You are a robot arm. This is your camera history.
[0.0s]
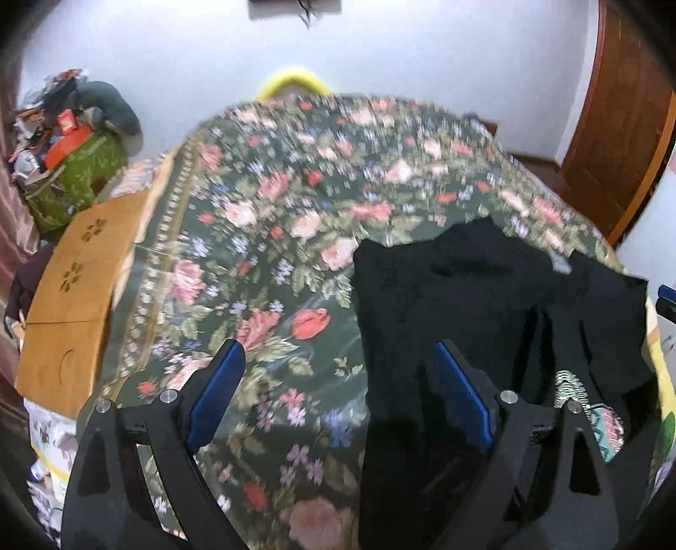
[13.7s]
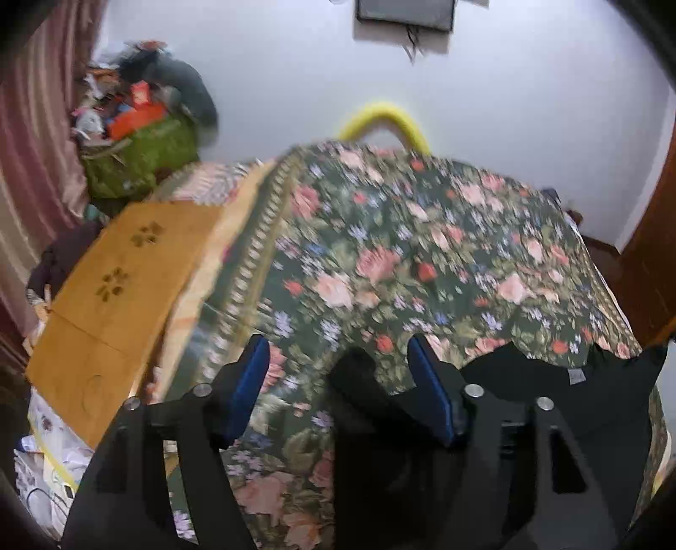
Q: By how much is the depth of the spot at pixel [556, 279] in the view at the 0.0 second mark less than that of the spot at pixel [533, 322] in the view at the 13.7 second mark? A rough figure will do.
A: 54 millimetres.
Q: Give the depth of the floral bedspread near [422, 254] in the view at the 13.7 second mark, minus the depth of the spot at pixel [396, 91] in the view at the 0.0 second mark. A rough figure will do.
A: -759 millimetres.
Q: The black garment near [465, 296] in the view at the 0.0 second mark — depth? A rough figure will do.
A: 163 millimetres.
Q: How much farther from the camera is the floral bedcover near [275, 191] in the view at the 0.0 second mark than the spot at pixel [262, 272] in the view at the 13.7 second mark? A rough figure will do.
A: 70 millimetres.
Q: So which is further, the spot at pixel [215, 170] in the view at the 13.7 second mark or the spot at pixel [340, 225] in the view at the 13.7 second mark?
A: The spot at pixel [215, 170] in the view at the 13.7 second mark.
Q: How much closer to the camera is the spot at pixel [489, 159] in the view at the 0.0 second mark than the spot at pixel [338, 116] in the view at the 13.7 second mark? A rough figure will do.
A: 615 millimetres.
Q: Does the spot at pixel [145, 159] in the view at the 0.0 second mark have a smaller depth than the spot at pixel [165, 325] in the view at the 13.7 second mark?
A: No.
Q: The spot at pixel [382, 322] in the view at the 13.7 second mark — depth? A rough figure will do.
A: 272 millimetres.
